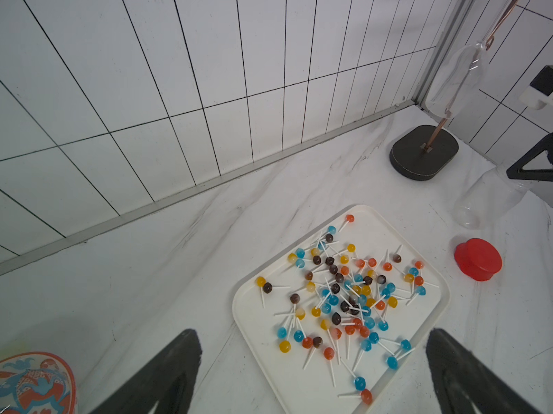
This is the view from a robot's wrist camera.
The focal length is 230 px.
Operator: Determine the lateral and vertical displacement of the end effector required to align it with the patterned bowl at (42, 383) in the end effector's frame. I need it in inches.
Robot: The gripper should go 11.0in left and 6.9in down.
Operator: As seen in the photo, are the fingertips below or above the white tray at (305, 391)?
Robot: The fingertips appear above the white tray at (305, 391) in the photo.
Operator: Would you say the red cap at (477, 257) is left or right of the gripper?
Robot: My answer: right.
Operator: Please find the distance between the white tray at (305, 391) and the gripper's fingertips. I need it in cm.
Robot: Around 26.0cm to the white tray at (305, 391).
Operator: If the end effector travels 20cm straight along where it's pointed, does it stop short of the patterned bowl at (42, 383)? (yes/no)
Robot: no
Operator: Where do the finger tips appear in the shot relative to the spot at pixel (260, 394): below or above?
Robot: In the shot, the finger tips are above the spot at pixel (260, 394).
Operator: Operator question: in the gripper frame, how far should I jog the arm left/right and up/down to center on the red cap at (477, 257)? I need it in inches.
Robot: You'd move 11.5in right and 6.6in down.
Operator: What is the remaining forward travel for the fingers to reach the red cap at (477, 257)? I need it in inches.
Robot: Close to 10.3in.
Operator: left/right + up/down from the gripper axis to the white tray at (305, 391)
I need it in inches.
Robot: It's 0.2in left and 9.4in down.
